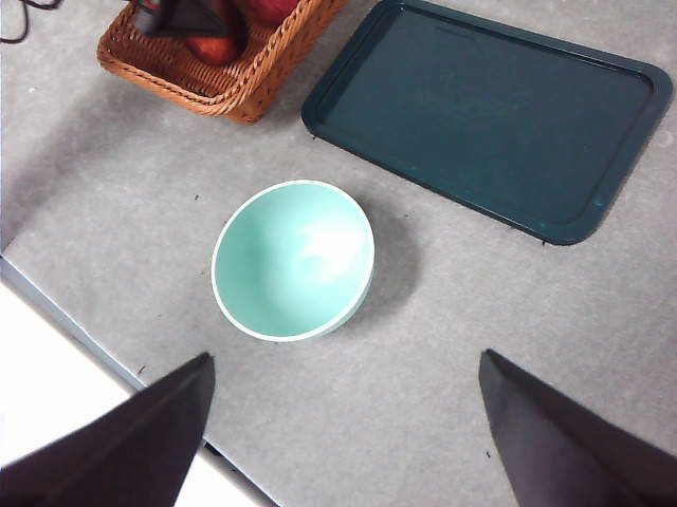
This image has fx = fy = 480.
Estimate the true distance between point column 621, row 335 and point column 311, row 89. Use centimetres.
33.1 centimeters
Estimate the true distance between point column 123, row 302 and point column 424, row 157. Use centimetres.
29.0 centimeters
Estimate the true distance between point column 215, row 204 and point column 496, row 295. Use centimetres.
25.7 centimeters
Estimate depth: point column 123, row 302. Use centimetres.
42.3 centimeters
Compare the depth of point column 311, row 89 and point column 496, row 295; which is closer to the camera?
point column 496, row 295
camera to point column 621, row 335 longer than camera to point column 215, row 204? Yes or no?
no
